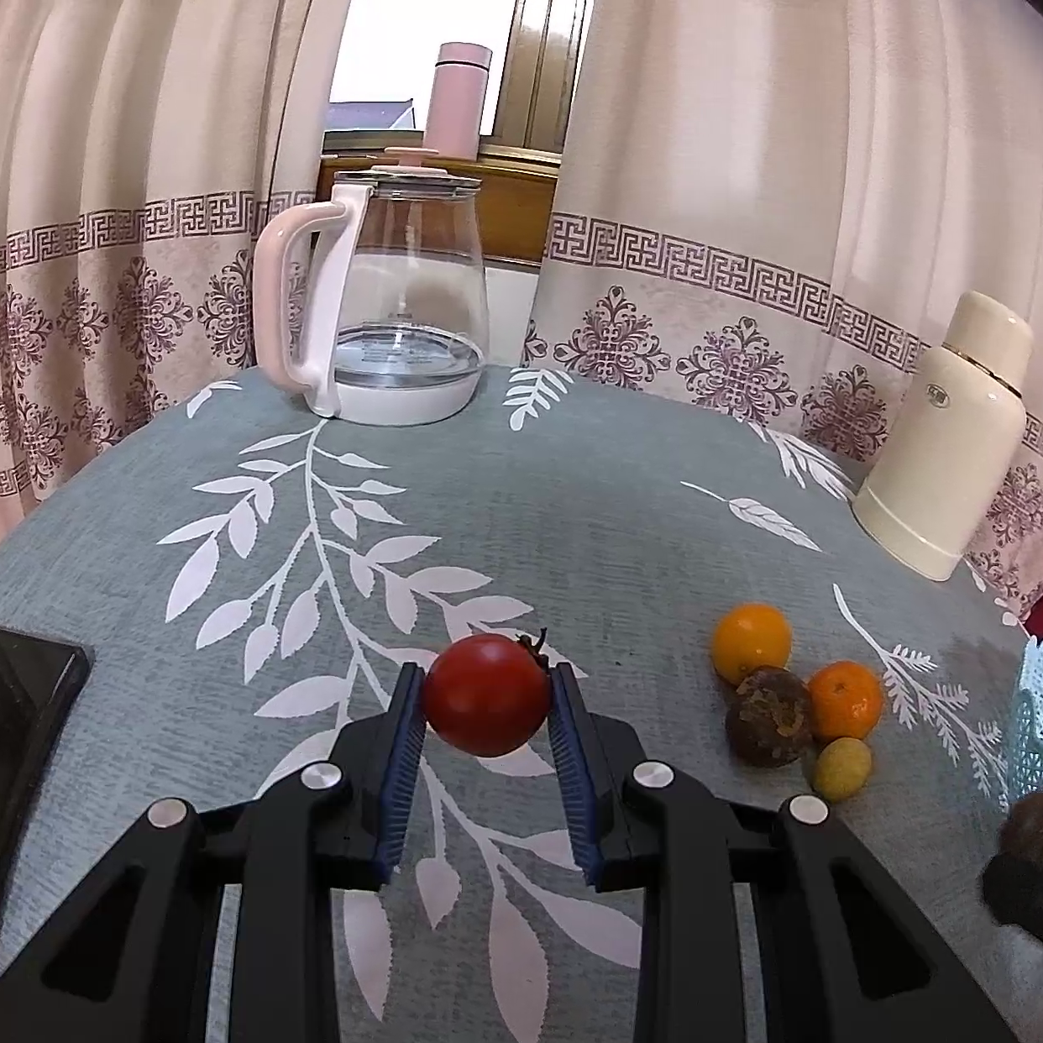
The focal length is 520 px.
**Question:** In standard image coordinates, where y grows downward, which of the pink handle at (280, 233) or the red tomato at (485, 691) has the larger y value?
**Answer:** the red tomato

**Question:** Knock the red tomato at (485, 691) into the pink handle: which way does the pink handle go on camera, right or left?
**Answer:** left

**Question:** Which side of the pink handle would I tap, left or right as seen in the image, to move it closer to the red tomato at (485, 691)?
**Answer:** left

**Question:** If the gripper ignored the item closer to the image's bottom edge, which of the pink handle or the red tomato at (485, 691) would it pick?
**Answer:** the pink handle

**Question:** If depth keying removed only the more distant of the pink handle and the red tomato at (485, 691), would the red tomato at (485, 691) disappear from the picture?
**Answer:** no

